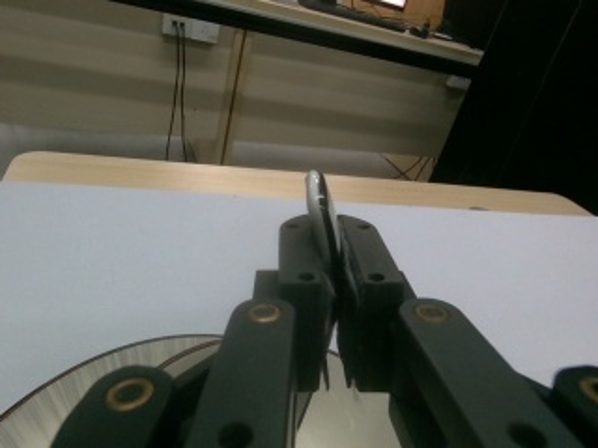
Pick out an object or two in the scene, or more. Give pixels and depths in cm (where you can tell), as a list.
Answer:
- spoon (320, 210): 9.6 cm
- plate (77, 392)

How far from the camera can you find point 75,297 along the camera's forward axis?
0.768ft

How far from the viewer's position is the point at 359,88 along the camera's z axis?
1.522m

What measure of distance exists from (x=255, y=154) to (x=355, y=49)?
66.6cm

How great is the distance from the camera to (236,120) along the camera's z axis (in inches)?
56.65

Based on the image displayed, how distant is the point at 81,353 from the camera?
0.677 feet

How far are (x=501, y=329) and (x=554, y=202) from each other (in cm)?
42.2

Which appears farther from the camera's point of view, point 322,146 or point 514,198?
point 322,146

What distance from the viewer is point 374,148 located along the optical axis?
170.4 centimetres

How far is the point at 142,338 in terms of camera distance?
224mm

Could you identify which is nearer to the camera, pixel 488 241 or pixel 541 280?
pixel 541 280

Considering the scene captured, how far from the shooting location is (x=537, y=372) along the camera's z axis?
285 millimetres

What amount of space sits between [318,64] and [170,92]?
20.34 inches

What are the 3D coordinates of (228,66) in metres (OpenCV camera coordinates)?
(-0.229, -0.512, 1.306)

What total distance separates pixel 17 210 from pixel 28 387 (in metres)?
0.149

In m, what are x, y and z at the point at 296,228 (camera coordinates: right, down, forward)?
(-0.001, 0.001, 0.111)

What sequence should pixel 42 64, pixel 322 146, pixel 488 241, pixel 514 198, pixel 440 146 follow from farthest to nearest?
pixel 440 146 → pixel 322 146 → pixel 42 64 → pixel 514 198 → pixel 488 241

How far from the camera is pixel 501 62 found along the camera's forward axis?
123.5 cm
